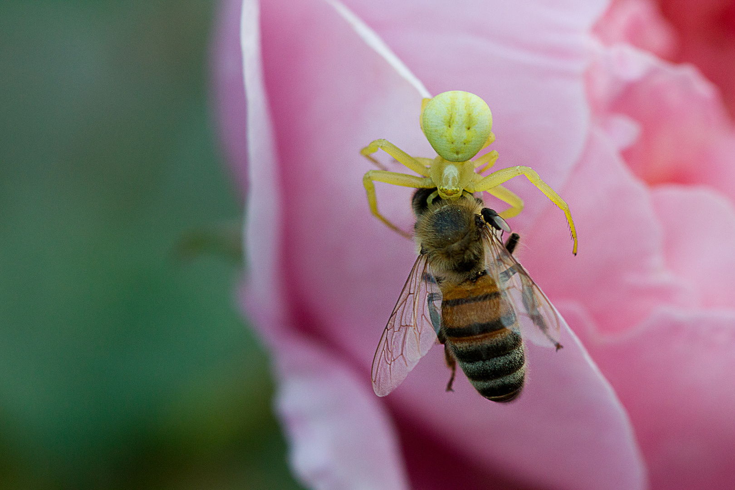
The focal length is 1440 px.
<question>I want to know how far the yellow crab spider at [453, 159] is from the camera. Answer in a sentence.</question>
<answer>Looking through the camera, the yellow crab spider at [453, 159] is about 3.4 inches away.</answer>
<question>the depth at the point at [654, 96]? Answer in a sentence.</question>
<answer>Relative to the camera, the point at [654, 96] sits at a depth of 3.5 inches.</answer>
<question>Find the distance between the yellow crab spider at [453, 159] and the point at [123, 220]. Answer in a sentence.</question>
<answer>The estimated distance from the point at [123, 220] to the yellow crab spider at [453, 159] is 1.4 inches.</answer>
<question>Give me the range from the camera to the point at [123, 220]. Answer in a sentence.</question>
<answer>Seen from the camera, the point at [123, 220] lies at a depth of 4.4 inches.</answer>
